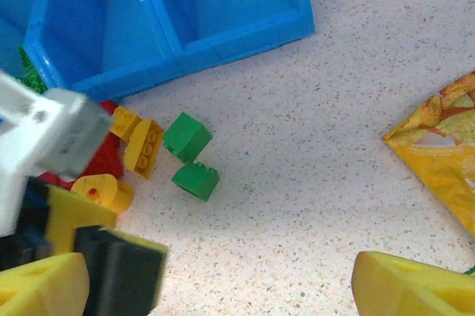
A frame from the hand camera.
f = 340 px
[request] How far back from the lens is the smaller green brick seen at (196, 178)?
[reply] 333 mm
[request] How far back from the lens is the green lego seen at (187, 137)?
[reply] 352 mm
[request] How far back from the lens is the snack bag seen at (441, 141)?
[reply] 271 mm
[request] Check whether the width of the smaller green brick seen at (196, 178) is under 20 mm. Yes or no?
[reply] no
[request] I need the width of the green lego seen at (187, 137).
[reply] 42 mm
